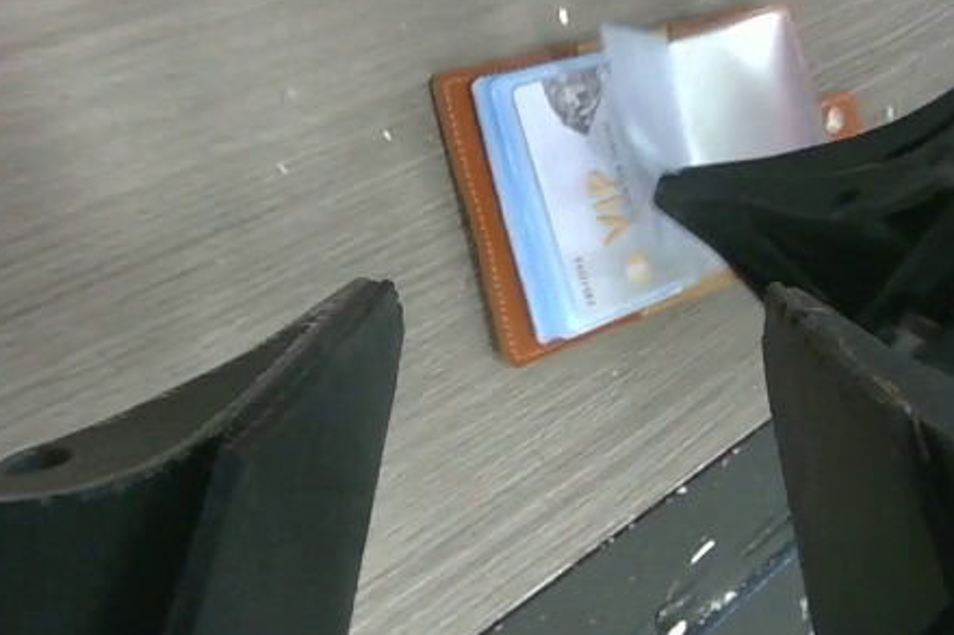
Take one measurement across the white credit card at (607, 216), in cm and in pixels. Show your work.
Real size ≈ 8.9 cm
Endpoints: (567, 74), (634, 310)
Apparent size = sqrt((634 - 567)^2 + (310 - 74)^2) = 245 px
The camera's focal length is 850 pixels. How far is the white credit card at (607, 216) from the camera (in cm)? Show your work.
Depth = focal length * real size / apparent size = 850 * 8.9 / 245 = 30.9 cm
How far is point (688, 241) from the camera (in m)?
0.33
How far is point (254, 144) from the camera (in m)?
0.25
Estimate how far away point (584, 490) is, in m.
0.32
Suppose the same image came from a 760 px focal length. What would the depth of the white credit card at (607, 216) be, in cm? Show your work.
Depth = focal length * real size / apparent size = 760 * 8.9 / 245 = 27.6 cm
